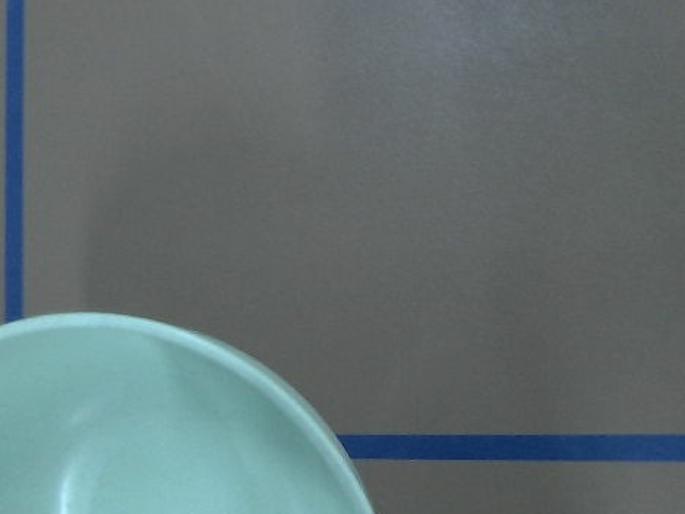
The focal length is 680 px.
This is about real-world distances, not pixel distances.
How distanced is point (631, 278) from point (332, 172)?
0.128m

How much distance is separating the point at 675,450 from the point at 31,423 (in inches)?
8.92

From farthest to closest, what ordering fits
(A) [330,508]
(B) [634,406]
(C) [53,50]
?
(C) [53,50], (B) [634,406], (A) [330,508]

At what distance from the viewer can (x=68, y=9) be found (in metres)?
0.319

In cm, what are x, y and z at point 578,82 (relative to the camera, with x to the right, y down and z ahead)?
(9.5, -7.0, 27.3)

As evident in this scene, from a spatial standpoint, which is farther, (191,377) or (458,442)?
(458,442)

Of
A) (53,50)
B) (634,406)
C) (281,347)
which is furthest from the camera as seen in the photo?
(53,50)

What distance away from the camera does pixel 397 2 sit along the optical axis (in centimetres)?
28.9

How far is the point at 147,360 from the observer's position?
0.600ft

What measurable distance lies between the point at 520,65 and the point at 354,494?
193mm

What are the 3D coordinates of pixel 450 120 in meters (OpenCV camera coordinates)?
(0.045, -0.057, 0.282)

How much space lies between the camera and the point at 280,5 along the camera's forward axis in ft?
0.981

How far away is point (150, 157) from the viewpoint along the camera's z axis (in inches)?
12.10

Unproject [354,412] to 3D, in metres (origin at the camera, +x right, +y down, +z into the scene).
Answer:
(0.005, 0.065, 0.284)

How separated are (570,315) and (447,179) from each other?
0.241 ft

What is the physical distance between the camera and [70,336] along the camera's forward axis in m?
0.175

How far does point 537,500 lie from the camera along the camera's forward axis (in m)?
0.269

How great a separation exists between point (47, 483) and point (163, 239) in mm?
134

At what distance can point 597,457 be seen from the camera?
0.266 metres

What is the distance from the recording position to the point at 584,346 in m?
0.268

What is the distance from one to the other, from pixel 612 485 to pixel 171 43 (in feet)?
0.869

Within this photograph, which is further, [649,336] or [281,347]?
[281,347]

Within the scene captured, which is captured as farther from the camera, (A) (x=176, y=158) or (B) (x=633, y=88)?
(A) (x=176, y=158)
